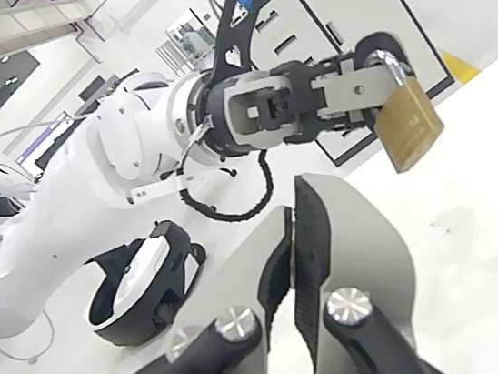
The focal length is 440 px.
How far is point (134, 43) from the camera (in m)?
5.742
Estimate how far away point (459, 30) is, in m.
2.578
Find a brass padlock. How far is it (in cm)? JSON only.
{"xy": [407, 126], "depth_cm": 22.8}
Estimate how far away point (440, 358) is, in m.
0.306
